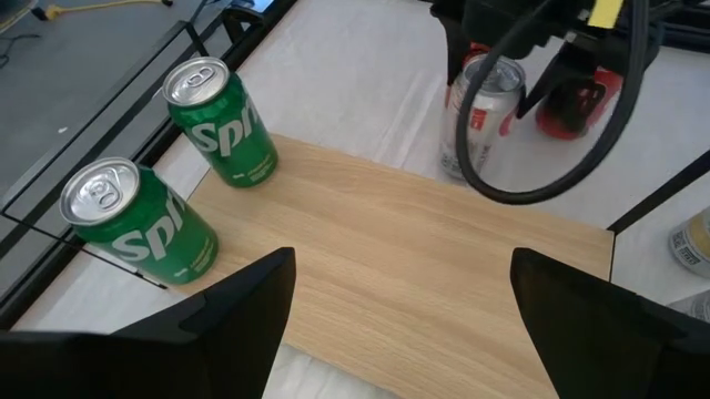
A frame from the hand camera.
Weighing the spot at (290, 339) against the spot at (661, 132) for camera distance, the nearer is the spot at (290, 339).
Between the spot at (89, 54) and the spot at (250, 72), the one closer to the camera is the spot at (250, 72).
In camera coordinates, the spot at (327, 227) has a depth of 35.1cm.
